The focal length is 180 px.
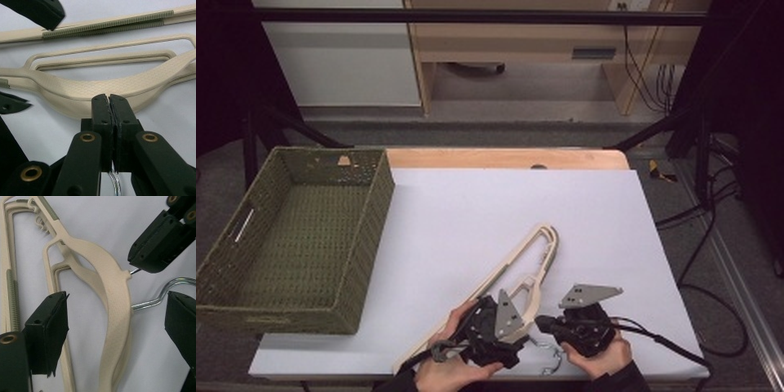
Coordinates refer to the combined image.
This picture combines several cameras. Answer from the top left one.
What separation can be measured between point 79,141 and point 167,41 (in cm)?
17.0

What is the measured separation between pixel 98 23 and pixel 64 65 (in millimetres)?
68

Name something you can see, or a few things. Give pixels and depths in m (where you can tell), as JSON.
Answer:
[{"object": "metal hook", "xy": [114, 181], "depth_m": 0.138}, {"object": "hanger", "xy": [115, 83]}]

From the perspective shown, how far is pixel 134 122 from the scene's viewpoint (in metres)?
0.075

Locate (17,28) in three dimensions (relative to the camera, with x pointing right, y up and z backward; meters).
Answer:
(-0.112, 0.098, -0.243)

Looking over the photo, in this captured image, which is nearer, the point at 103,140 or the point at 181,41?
the point at 103,140

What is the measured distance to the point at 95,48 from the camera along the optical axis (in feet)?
0.666

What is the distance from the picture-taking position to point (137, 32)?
0.206m

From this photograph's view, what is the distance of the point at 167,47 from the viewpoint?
0.621 feet

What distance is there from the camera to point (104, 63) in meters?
0.191

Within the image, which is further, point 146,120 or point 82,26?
point 82,26

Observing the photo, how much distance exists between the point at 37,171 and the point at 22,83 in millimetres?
149

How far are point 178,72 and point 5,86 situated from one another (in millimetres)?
175

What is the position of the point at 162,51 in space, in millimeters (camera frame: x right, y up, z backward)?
(65, 47, -183)

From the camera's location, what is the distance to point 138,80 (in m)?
0.106

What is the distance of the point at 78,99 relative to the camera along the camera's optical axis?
0.114 m

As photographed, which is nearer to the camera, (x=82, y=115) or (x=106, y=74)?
(x=82, y=115)

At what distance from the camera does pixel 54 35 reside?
21.9 cm
